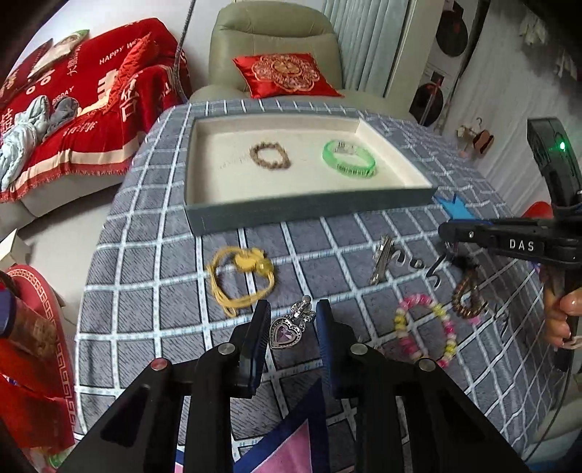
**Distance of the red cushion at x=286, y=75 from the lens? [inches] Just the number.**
29.6

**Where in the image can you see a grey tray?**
x=313, y=213

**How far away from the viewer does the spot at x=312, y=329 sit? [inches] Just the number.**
5.9

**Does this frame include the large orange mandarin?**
No

